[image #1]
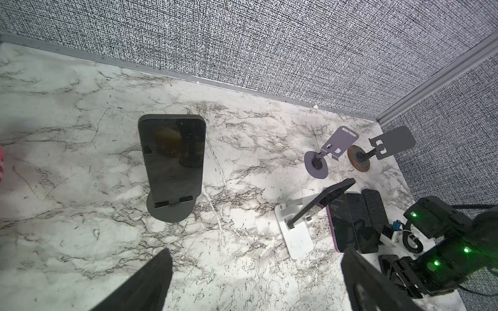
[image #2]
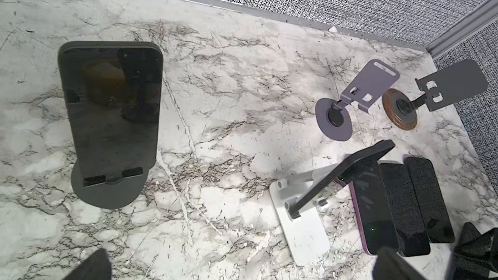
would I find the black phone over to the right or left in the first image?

left

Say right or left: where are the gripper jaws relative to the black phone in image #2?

right

